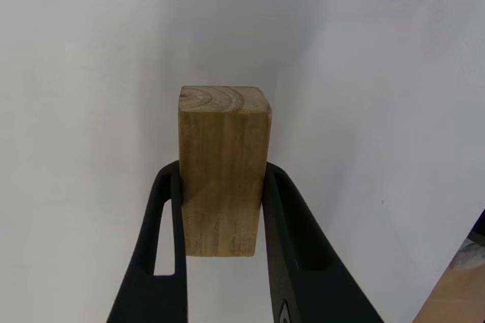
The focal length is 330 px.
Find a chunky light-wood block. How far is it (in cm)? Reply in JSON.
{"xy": [225, 112], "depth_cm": 10.0}
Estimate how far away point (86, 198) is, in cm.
16.9
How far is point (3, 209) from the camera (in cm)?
16.7
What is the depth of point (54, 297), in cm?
19.5
